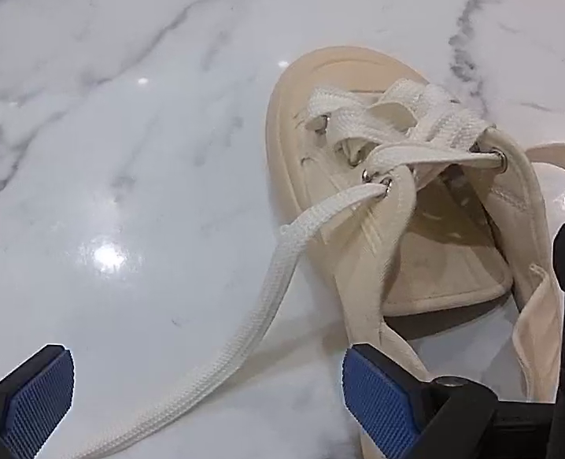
The camera sees pixel (x=384, y=306) at a depth of 21.1 centimetres.
Measured in 3D, the distance from pixel (x=153, y=297) to pixel (x=264, y=405) is 7.9 centimetres.
Comparing pixel (x=264, y=405) with pixel (x=96, y=272), the nearer to the camera is pixel (x=264, y=405).
The straight-line distance between pixel (x=96, y=272) and pixel (x=487, y=142) is 20.3 centimetres.
